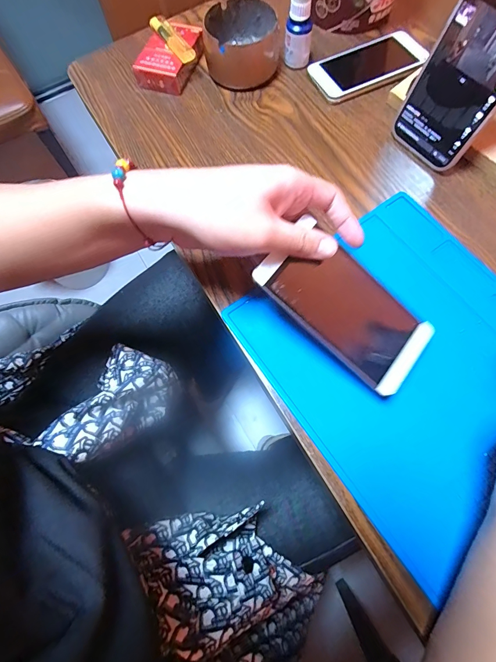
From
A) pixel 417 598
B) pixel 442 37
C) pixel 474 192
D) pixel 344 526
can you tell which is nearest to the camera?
pixel 417 598

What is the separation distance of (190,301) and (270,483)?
0.314 m

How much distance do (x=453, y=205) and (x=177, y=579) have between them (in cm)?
48.5

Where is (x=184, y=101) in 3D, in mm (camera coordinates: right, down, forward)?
(-78, -278, 398)

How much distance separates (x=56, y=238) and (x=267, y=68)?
0.337 m

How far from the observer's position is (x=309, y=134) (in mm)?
374

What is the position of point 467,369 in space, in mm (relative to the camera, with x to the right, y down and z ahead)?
(185, 32, 281)

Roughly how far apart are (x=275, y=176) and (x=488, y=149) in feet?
0.891

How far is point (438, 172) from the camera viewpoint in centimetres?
34.9

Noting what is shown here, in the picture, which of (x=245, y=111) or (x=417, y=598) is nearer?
(x=417, y=598)

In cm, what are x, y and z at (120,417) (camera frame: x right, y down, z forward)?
(-14.3, 9.6, 37.4)

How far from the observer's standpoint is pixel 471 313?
0.299 meters

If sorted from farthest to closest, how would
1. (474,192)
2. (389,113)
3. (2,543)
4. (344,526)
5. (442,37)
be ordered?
(344,526) > (389,113) > (474,192) > (442,37) > (2,543)

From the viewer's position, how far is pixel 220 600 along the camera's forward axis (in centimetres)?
35.5

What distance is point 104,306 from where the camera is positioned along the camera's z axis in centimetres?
57.7

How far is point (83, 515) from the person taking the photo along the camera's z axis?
0.871ft

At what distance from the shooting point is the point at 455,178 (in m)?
0.347

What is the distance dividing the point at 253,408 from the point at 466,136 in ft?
2.769

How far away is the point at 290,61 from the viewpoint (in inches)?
15.69

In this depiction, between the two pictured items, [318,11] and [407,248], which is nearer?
[407,248]

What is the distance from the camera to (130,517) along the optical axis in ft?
1.184

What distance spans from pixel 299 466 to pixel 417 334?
0.973 ft

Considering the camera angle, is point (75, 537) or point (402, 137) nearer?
point (75, 537)
